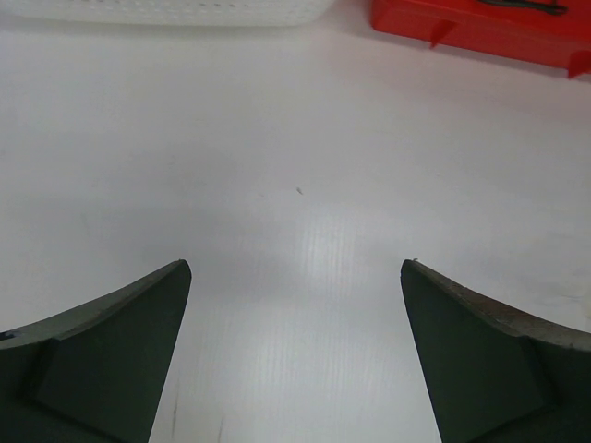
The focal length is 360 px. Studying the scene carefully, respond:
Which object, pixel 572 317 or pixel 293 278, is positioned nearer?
pixel 293 278

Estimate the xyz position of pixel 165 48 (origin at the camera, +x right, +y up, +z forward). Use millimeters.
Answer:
(-115, 156, 312)

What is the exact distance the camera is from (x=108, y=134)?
0.31 m

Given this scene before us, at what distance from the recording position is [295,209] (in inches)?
12.85

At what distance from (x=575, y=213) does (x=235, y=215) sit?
33.8 cm

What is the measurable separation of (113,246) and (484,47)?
377 mm

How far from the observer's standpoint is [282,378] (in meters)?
0.33

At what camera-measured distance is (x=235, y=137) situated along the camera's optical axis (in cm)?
32.0

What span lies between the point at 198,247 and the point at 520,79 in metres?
0.35

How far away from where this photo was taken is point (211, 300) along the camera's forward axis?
318mm

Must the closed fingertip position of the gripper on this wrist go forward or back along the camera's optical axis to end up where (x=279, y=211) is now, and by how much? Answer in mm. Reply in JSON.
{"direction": "forward", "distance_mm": 175}

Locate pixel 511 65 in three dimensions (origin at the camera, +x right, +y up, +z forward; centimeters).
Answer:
(20.9, 15.8, 35.1)

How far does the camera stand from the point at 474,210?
0.35 meters

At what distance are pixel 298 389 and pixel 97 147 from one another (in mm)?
277

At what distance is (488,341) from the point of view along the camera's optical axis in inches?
3.22

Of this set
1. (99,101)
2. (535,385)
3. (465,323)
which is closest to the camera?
(535,385)

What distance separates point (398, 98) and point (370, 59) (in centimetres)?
4.4

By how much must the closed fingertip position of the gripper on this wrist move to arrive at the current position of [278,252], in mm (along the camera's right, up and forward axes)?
(-16, -5, 175)

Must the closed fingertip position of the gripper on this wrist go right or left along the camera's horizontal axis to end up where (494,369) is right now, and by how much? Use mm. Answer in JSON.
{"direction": "right", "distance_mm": 45}

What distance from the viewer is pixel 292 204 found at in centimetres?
32.6

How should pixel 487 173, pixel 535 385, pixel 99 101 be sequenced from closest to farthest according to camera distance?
pixel 535 385 < pixel 99 101 < pixel 487 173

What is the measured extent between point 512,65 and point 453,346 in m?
0.36

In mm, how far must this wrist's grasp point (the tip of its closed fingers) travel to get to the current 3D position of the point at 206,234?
185

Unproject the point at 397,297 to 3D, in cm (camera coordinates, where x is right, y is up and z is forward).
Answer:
(9.3, -6.6, 33.8)

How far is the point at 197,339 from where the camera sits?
317 mm

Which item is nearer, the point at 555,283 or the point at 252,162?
the point at 252,162
